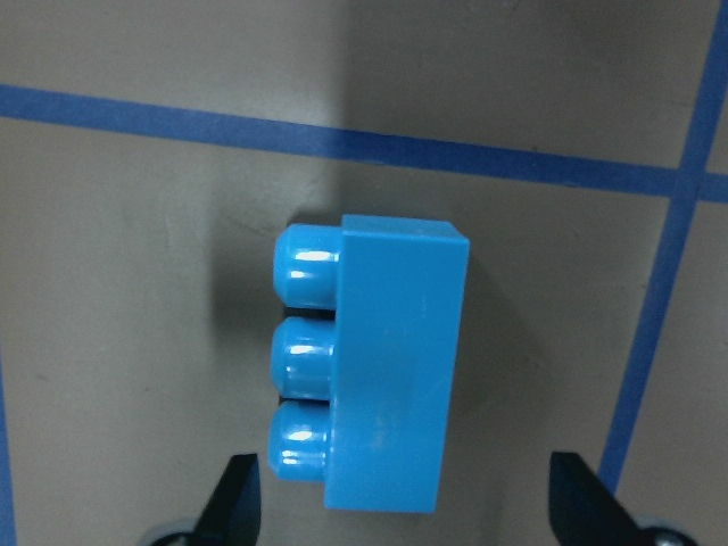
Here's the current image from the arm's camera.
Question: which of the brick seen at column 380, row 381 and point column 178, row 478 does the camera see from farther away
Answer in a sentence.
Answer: Of the brick seen at column 380, row 381 and point column 178, row 478, the more remote from the camera is point column 178, row 478.

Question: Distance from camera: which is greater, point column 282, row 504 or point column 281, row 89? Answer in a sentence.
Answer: Between point column 282, row 504 and point column 281, row 89, the one lying at greater depth is point column 282, row 504.

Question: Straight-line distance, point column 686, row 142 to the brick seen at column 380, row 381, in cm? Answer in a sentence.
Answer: The Euclidean distance from point column 686, row 142 to the brick seen at column 380, row 381 measures 12.9 centimetres.

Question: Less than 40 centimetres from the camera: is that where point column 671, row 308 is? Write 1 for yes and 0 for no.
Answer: 1

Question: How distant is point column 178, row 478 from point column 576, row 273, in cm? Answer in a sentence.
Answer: The straight-line distance between point column 576, row 273 and point column 178, row 478 is 16.7 centimetres.

